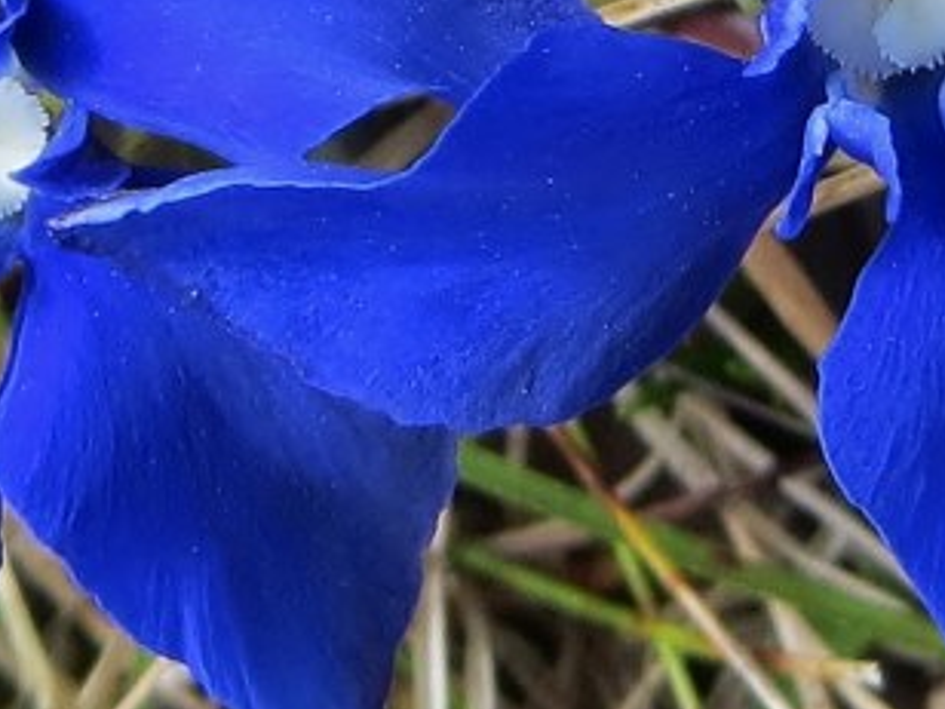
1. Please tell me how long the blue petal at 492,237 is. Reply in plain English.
close to 0.5 inches
